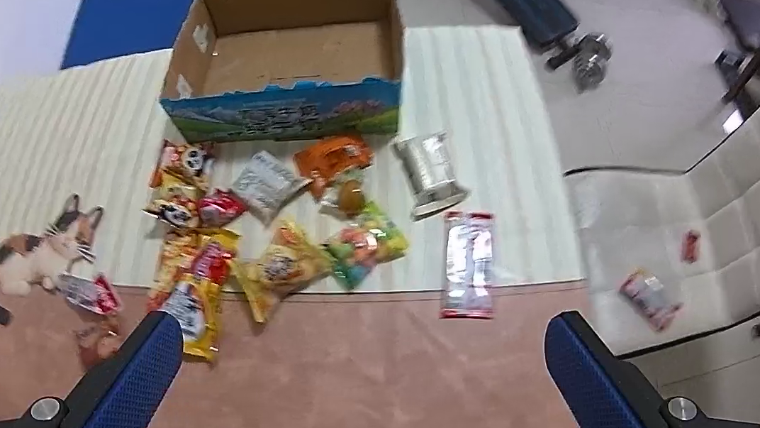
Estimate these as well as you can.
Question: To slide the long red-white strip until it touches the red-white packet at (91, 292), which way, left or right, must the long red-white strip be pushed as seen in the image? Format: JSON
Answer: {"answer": "left"}

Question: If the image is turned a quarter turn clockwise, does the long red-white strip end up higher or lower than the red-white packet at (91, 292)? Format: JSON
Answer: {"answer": "lower"}

